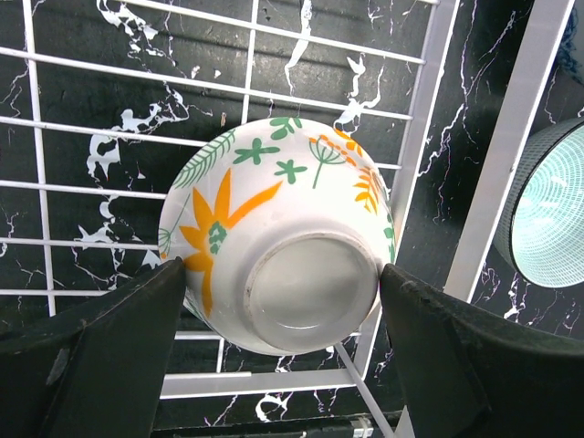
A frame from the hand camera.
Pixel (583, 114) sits 26.0 cm from the camera.
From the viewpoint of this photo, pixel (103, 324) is 8.3 cm away.
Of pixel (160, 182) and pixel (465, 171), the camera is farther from pixel (465, 171).
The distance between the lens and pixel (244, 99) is 20.1 cm.
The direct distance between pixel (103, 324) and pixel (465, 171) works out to 24.9 cm.
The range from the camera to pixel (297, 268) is 12.5 cm.
